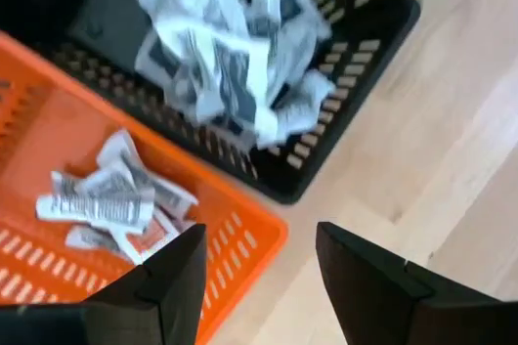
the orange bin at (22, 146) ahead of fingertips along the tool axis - 7.2 cm
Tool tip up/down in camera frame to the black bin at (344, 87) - up
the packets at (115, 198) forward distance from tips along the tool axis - 6.4 cm
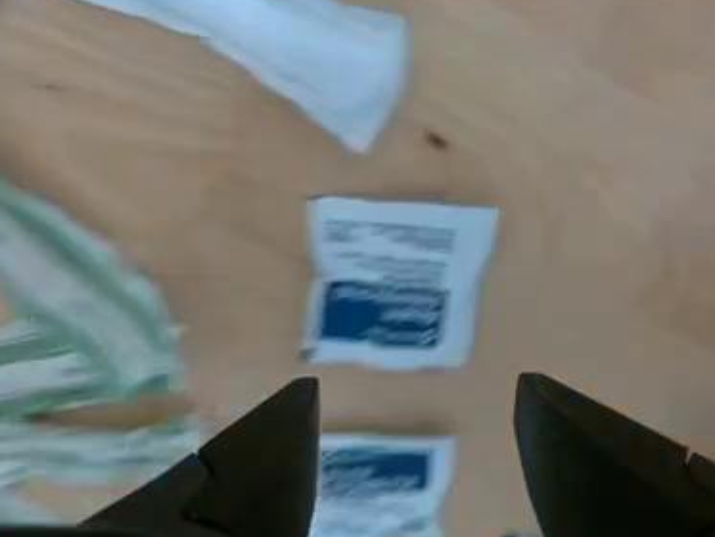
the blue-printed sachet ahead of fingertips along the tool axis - 6.8 cm
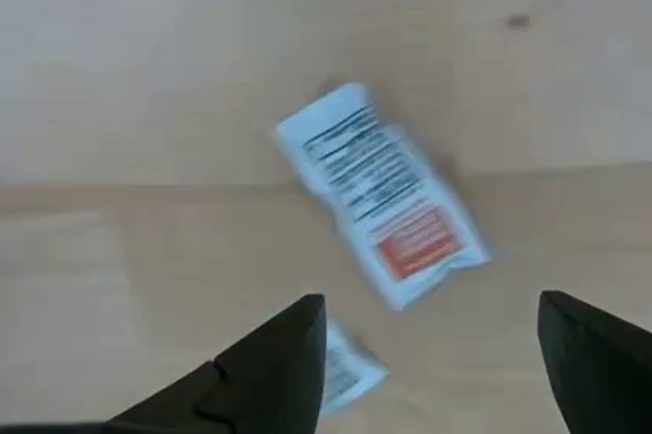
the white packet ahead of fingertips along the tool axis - 3.0 cm
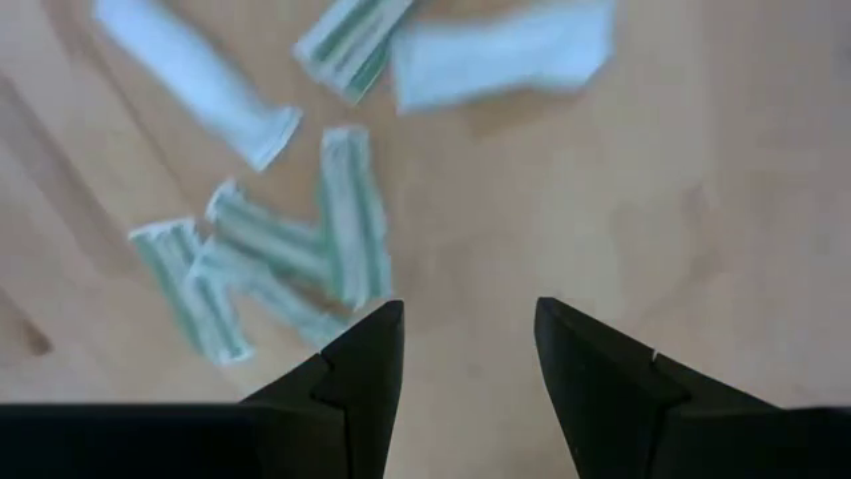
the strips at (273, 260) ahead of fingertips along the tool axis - 10.7 cm
